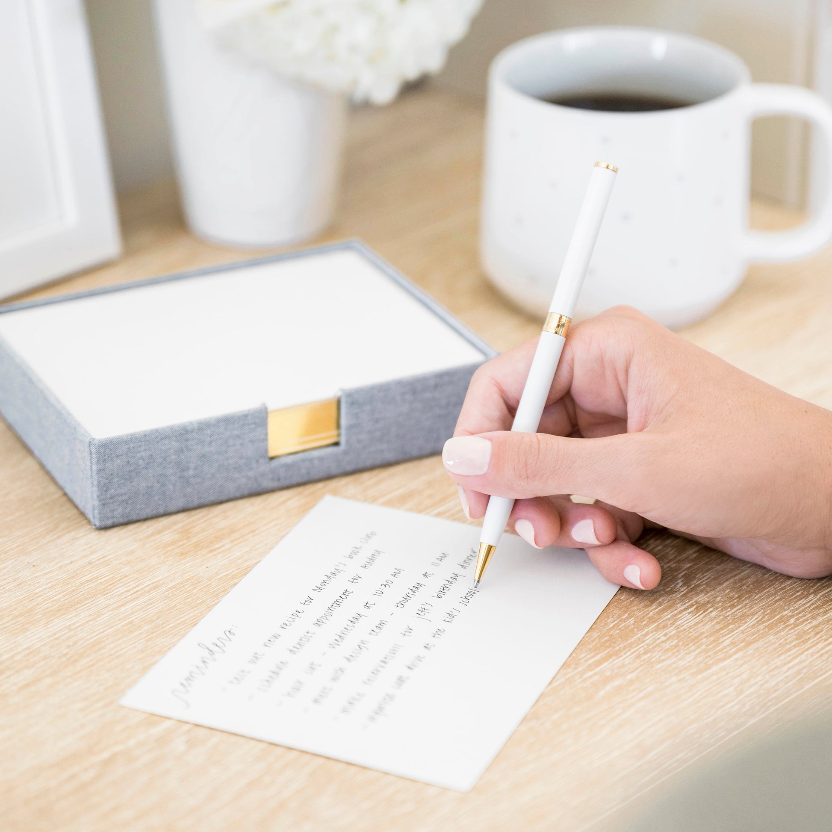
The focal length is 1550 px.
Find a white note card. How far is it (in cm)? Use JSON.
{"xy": [384, 643], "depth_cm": 43.2}
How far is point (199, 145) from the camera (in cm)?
62.1
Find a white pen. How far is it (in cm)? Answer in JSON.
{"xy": [550, 341], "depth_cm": 45.9}
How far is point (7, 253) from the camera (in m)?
0.590
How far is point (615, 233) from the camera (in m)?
0.552
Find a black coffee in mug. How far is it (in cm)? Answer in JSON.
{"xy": [617, 102], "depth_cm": 59.1}
